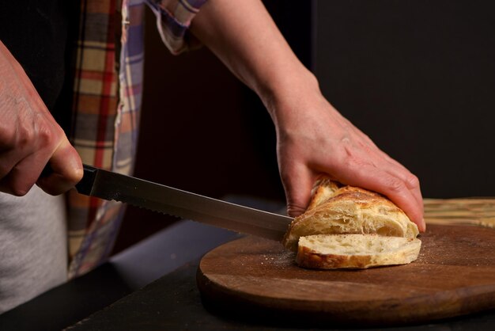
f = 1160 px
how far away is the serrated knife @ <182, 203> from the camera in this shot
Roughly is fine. 116cm
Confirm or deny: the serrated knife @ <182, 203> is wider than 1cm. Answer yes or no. yes
